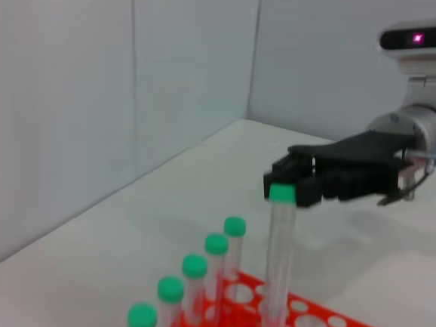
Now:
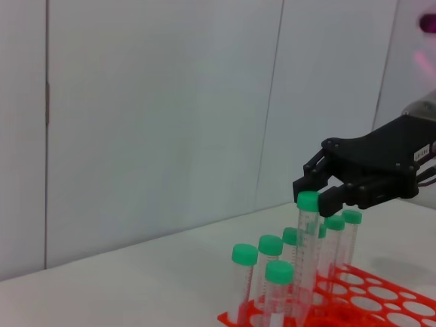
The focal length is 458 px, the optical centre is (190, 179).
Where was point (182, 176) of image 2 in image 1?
[39, 171]
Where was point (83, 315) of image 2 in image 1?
out of view
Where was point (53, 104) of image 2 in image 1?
out of view
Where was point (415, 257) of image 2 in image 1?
[302, 213]
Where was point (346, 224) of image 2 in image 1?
[230, 239]
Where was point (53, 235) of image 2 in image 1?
out of view
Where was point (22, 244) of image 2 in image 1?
out of view
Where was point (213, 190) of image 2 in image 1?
[84, 173]
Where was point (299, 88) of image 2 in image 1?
[169, 30]
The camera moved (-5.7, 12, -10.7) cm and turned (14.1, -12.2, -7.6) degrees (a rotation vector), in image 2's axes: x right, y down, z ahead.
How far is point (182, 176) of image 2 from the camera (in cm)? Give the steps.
In image 1: (39, 171)
Lens distortion: small
With the camera's turn undone = (39, 171) rotated by (-14.1, 12.2, 7.6) degrees = (135, 270)
Parallax in y = 270 - 176 = 94 px
Pixels from centre = 270 - 179 = 91 px
Depth = (focal length * move down - pixels from centre * move ahead) / parallax = (458 * 12 - 91 * (-10.7)) / 94 = (5496 - (-973.7)) / 94 = 6469.7 / 94 = 68.8 cm
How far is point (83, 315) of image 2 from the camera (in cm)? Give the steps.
In image 1: out of view, so can't triangulate
Estimated depth ~ 47.3 cm
